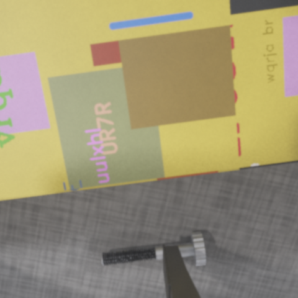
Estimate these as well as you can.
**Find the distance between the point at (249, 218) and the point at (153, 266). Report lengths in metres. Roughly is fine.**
About 0.04 metres apart.

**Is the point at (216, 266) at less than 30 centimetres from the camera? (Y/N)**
Y

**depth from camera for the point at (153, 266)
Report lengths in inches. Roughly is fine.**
5 inches.

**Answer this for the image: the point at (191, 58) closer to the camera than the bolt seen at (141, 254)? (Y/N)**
Y

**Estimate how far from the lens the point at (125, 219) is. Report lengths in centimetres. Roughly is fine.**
Close to 13 centimetres.

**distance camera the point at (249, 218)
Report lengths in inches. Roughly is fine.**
Its depth is about 5 inches.

